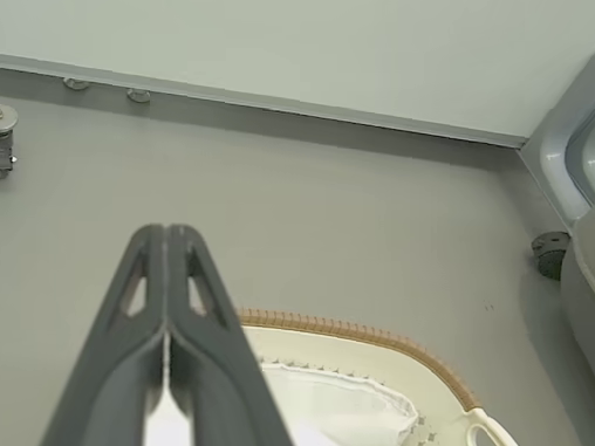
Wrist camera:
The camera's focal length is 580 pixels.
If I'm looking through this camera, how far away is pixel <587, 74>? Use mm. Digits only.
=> 833
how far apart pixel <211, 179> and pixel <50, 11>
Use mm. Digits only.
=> 289
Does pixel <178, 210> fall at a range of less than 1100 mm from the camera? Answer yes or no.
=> yes
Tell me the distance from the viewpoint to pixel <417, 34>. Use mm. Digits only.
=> 751
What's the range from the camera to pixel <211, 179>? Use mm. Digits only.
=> 747
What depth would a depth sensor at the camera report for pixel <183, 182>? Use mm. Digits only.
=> 726
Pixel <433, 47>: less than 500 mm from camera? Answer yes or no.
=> no
